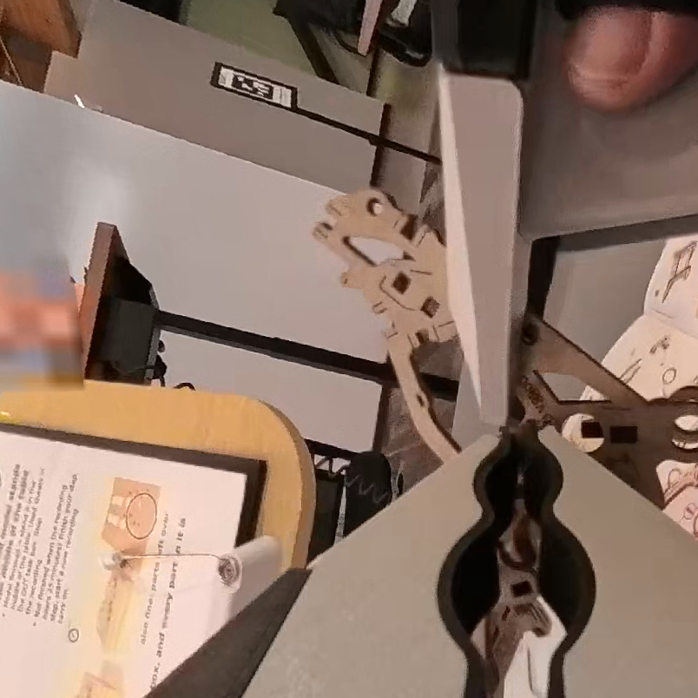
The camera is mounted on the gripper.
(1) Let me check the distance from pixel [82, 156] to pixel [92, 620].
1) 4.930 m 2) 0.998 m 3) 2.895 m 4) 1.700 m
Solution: 1)
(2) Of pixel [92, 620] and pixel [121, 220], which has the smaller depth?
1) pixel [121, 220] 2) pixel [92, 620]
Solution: 2)
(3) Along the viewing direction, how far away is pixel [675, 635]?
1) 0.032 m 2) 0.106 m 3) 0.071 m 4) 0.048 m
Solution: 3)
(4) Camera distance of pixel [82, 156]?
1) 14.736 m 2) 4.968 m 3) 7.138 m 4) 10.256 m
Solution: 2)
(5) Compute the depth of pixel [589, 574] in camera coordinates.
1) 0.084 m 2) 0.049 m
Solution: 1)
